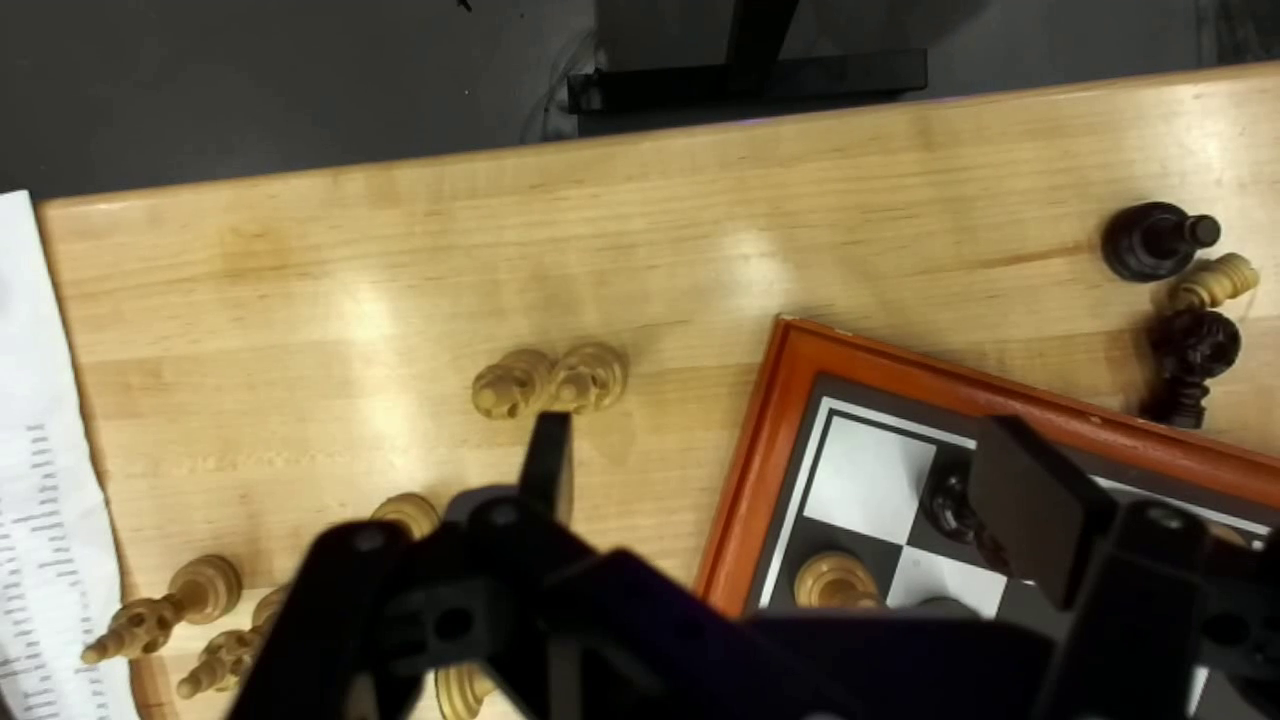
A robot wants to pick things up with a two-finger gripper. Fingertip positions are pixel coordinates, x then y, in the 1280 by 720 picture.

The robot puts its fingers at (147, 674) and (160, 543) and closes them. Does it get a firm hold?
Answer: Yes

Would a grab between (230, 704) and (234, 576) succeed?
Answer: No

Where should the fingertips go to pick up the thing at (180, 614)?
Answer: [[148, 564], [196, 659]]

